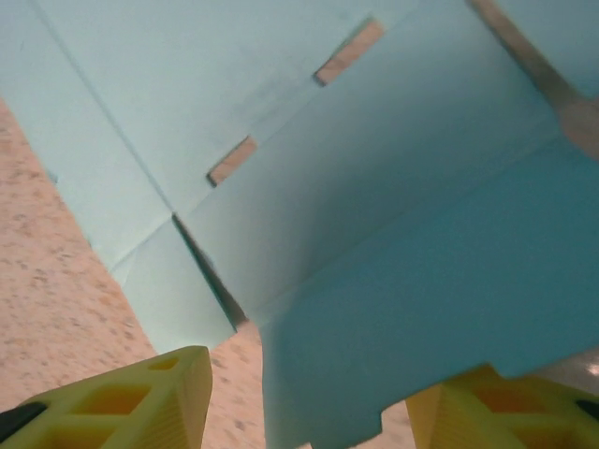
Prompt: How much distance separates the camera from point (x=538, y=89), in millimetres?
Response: Roughly 81 mm.

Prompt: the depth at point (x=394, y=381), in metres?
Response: Around 0.075 m.

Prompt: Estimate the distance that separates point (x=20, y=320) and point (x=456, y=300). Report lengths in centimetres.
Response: About 18.8 cm.

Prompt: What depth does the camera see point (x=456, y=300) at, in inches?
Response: I'd estimate 2.9 in.

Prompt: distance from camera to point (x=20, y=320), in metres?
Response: It's 0.167 m away.

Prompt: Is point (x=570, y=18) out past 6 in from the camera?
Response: No.

